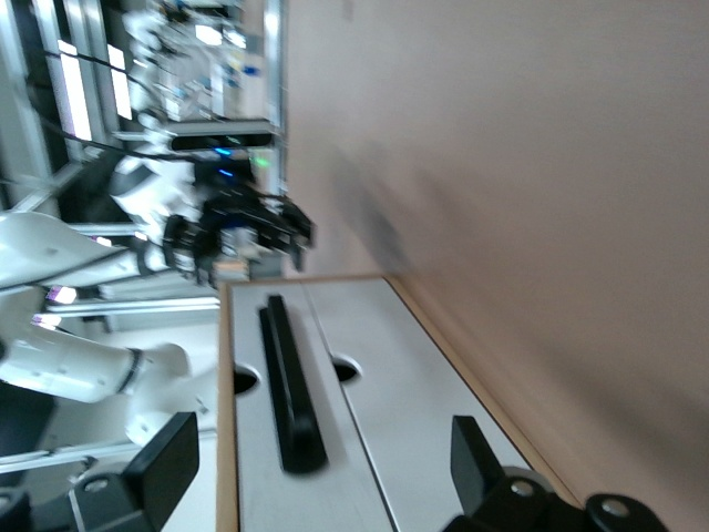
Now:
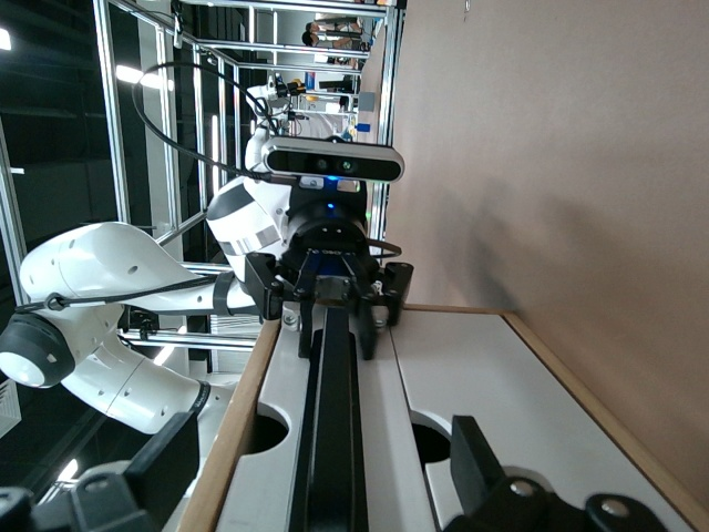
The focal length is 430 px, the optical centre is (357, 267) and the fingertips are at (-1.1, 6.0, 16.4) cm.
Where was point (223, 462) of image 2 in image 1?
[227, 405]
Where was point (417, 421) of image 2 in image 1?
[337, 363]
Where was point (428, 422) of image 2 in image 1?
[344, 363]
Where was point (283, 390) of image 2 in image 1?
[246, 352]
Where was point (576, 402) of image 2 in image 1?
[431, 340]
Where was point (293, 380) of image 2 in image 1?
[250, 344]
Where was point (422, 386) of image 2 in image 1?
[334, 336]
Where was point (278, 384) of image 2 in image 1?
[242, 348]
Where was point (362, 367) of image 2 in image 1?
[294, 328]
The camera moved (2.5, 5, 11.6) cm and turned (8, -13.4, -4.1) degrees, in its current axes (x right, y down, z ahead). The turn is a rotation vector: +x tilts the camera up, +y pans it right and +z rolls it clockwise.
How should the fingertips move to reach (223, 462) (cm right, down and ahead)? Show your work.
In image 1: (227, 405)
Lens distortion: small
Without the rotation = (227, 405) rotated by (-8, 13.4, 4.1) degrees = (316, 460)
Shift in x = 316 - 223 = 93 px
Pixels from centre = 316 - 357 = -41 px
Depth = (focal length * move right - pixels from centre * move ahead) / shift = (430 * 2.5 - (-41) * 11.6) / 93 = (1075 - (-475.6)) / 93 = 1550.6 / 93 = 16.7 cm
Right of the camera = (x - centre x) * depth / focal length = (223 - 357) * 16.7 / 430 = -5.2 cm
Down from the camera = (y - centre y) * depth / focal length = (462 - 267) * 16.7 / 430 = 7.6 cm
From the fingertips = (right, down, depth) - fingertips = (-5.2, 7.6, 16.7) - (-1.1, 6.0, 16.4) = (-4.1, 1.6, 0.3) cm
Between the fingers? maybe
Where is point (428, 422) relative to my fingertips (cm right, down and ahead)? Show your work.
In image 1: (344, 363)
Lens distortion: small, but the shift is too small to rely on once the turn is undone
Estimated depth ≈ 22.2 cm
Right of the camera = (x - centre x) * depth / focal length = (428 - 357) * 22.2 / 430 = 3.7 cm
Down from the camera = (y - centre y) * depth / focal length = (422 - 267) * 22.2 / 430 = 8.0 cm
From the fingertips = (right, down, depth) - fingertips = (3.7, 8.0, 22.2) - (-1.1, 6.0, 16.4) = (4.8, 2.0, 5.8) cm
Between the fingers? no
